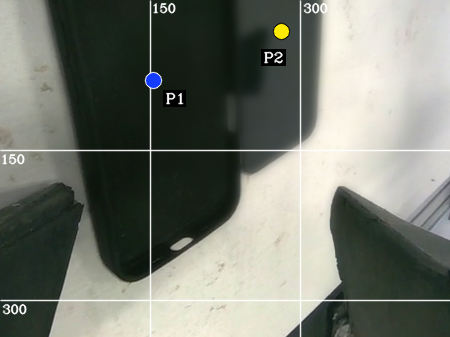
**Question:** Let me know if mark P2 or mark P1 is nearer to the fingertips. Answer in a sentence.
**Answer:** Mark P1 is nearer.

